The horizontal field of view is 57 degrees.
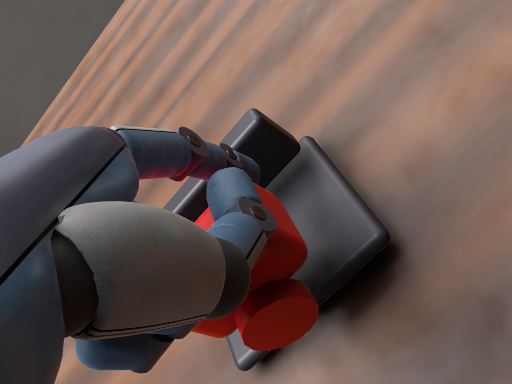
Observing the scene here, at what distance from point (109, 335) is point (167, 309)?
11 millimetres

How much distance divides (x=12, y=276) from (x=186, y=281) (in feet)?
0.108

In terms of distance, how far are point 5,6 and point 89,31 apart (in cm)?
32.0

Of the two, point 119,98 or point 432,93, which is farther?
point 119,98

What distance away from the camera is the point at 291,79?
0.267 meters

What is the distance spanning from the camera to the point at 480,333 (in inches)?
5.78

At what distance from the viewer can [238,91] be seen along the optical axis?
30.1cm

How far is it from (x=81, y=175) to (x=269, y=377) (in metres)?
0.137

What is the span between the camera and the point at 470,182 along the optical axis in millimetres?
169

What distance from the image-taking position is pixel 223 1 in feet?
1.212

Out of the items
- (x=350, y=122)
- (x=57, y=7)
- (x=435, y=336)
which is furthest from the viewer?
(x=57, y=7)

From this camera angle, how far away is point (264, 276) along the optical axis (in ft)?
0.497

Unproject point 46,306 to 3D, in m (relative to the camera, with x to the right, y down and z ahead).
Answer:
(-0.030, 0.017, 0.068)

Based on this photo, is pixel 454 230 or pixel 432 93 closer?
pixel 454 230

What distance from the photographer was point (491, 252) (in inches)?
6.07

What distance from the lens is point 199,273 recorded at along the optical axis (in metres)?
0.093

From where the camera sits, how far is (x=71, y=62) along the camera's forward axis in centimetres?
205.8

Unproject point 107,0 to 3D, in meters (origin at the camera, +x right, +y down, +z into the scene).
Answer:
(-0.618, -0.798, 1.955)

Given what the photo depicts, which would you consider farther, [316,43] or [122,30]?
[122,30]

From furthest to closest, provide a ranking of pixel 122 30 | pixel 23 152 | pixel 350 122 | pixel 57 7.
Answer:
pixel 57 7 > pixel 122 30 > pixel 350 122 > pixel 23 152

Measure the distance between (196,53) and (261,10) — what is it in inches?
2.71

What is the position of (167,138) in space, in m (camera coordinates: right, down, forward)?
(-0.027, -0.016, 0.141)
